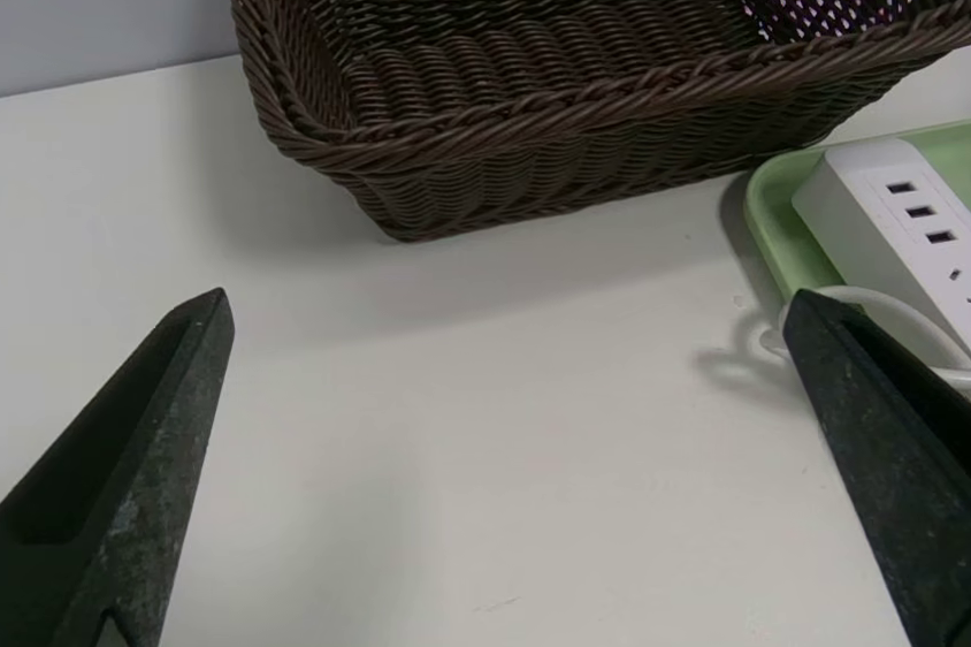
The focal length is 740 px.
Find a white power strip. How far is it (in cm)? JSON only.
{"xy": [902, 237], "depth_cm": 29.4}
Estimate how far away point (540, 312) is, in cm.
33.4
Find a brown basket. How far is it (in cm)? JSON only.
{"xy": [513, 70], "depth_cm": 40.1}
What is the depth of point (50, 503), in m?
0.077
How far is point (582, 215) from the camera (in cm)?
36.0
